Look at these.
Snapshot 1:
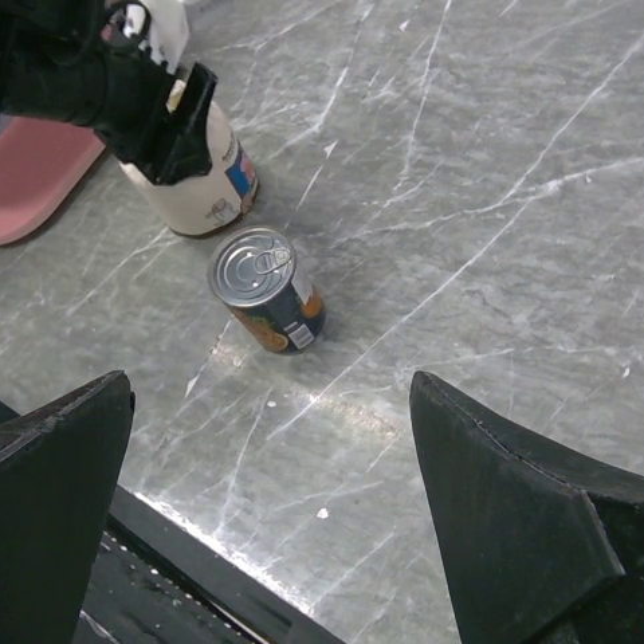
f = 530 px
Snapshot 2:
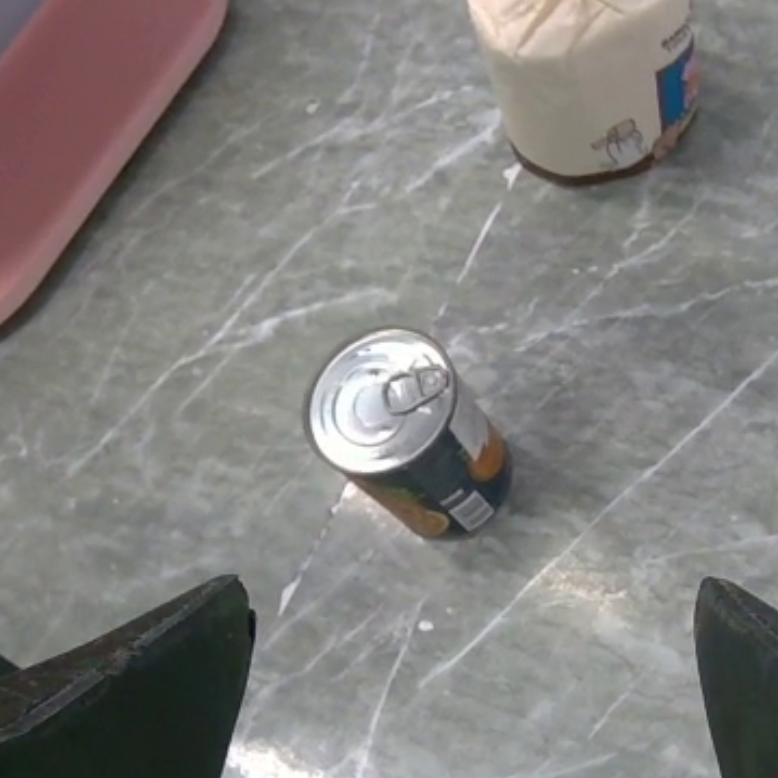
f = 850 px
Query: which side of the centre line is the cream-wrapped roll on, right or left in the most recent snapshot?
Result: right
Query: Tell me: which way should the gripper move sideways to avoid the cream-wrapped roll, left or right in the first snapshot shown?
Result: right
